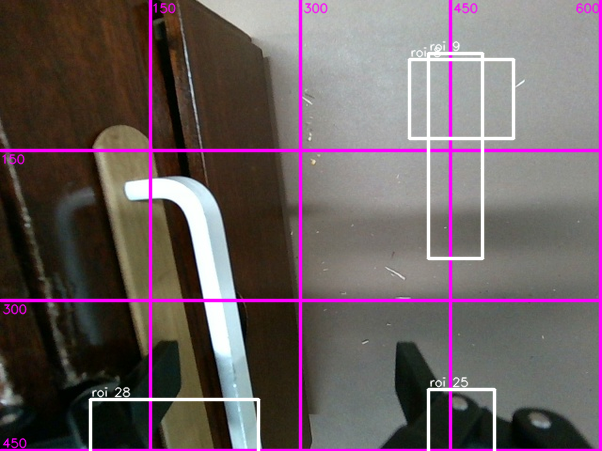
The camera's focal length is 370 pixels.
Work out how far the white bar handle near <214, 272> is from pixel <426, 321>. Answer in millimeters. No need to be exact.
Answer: 198 mm
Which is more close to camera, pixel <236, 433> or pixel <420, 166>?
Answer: Pixel <236, 433>
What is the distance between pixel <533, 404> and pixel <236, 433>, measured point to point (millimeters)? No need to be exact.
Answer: 238 mm
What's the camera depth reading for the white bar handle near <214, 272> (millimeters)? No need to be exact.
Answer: 137 mm
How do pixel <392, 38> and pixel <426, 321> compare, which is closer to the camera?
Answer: Pixel <392, 38>
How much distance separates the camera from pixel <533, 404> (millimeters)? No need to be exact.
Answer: 271 mm
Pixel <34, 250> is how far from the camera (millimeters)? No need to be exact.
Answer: 107 mm
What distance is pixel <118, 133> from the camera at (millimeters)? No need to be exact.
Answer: 135 mm
